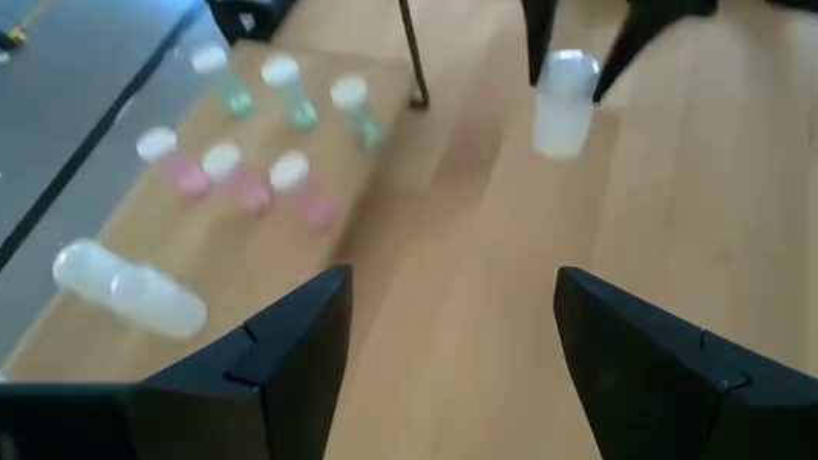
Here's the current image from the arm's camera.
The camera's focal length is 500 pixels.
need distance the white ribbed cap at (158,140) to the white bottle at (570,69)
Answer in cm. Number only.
28.7
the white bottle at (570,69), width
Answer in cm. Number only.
3.3
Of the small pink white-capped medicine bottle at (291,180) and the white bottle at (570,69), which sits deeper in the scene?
small pink white-capped medicine bottle
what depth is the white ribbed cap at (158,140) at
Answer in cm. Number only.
36.0
